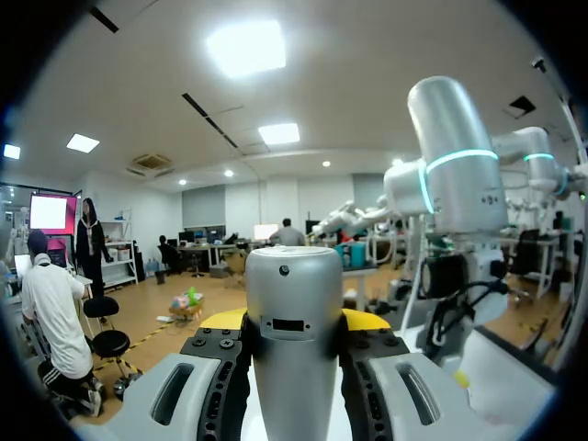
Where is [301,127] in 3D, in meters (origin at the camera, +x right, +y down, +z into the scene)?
(0.046, -1.573, 2.774)

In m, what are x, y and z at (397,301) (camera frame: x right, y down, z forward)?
(1.114, 0.843, 1.893)

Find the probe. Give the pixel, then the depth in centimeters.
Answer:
(294, 349), 7.3 centimeters

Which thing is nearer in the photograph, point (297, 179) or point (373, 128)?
point (373, 128)

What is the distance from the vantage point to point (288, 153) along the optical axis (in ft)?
11.986

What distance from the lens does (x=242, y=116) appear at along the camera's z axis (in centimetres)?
227.8

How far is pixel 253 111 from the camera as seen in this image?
221.4 cm

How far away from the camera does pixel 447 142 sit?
140 mm

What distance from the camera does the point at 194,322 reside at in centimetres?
191.0

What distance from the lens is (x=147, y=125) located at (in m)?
1.818

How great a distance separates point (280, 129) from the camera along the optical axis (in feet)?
9.065

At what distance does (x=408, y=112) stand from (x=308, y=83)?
1.542m

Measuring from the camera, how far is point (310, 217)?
15.566 ft

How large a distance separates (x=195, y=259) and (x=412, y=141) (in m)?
5.708

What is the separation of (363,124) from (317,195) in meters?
2.338

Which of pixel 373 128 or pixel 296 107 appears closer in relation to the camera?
pixel 296 107

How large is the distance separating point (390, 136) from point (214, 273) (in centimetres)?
469.0

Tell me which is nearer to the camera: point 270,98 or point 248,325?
point 248,325
